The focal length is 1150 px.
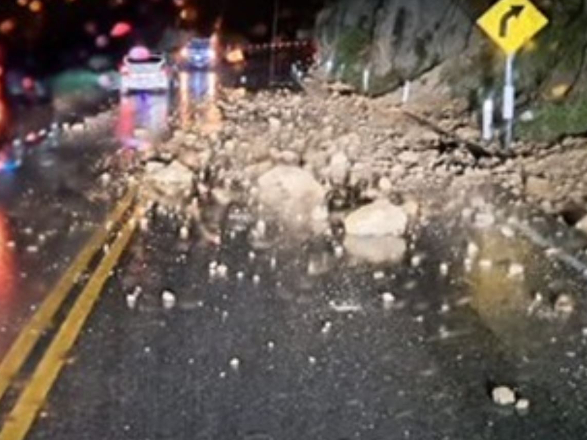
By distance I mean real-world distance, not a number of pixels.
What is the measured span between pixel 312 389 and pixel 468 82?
2340 cm

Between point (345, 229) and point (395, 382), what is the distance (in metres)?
5.55

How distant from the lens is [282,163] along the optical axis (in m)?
18.3

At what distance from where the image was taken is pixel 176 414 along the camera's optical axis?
6.48 metres

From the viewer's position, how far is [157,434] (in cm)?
616

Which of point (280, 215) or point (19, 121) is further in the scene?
point (19, 121)

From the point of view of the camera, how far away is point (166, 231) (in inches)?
500

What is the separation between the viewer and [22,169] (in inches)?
729

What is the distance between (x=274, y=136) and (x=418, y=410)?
17057mm

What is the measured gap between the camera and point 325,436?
619 cm

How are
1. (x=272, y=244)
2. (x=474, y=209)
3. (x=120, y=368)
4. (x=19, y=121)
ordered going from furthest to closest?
(x=19, y=121), (x=474, y=209), (x=272, y=244), (x=120, y=368)

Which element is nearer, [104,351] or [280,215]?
[104,351]

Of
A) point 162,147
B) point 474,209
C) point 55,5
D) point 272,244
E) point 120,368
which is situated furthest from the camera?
point 55,5

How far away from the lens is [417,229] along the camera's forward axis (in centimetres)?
1287

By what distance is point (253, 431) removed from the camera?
6232mm

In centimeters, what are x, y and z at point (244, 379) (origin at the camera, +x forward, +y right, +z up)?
(713, -31, -99)

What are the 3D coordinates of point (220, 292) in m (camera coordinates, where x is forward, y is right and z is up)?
(9.68, -0.61, -0.61)

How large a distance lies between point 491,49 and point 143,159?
40.3 ft

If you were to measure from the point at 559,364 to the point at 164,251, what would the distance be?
499cm

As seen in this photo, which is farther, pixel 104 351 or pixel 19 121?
pixel 19 121

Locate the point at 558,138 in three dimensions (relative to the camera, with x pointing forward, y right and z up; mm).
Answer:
(19954, 4585, 1419)

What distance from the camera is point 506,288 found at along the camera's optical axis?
9975 millimetres

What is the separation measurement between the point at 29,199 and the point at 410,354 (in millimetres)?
8550
